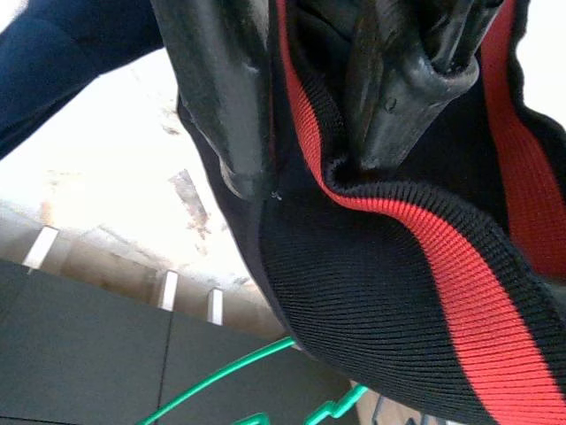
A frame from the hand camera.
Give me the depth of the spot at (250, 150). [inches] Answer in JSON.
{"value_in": 3.1}
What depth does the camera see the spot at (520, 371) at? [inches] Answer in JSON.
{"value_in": 2.6}
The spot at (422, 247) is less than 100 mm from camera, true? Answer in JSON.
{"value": true}
